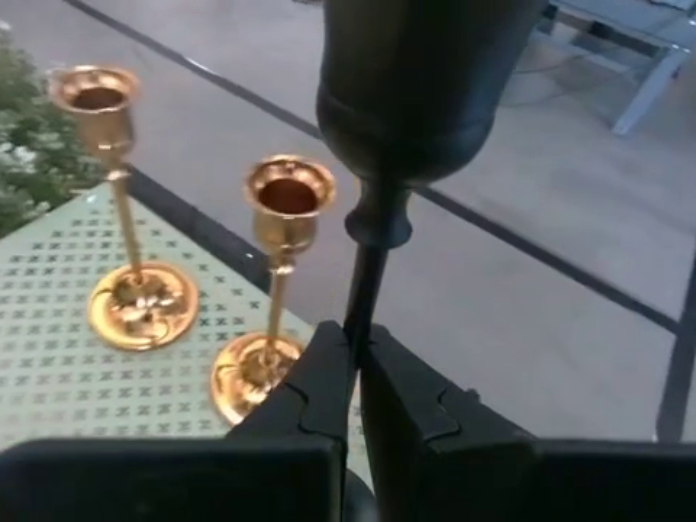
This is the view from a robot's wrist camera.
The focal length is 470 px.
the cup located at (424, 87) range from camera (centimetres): 7.3
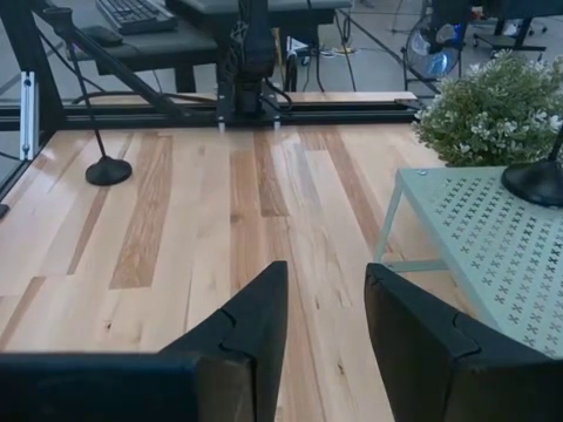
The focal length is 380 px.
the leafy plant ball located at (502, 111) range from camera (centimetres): 41.7
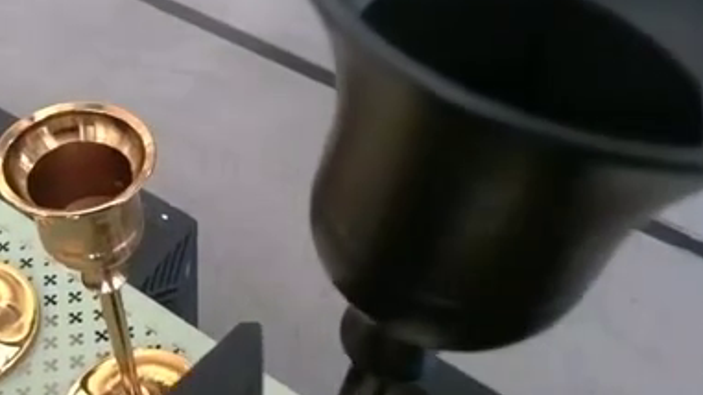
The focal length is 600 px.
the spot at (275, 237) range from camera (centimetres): 143.2
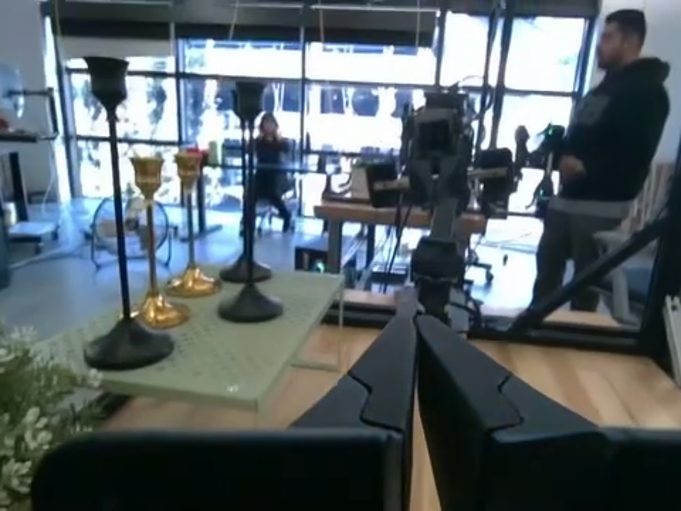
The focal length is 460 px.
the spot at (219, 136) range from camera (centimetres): 412.5
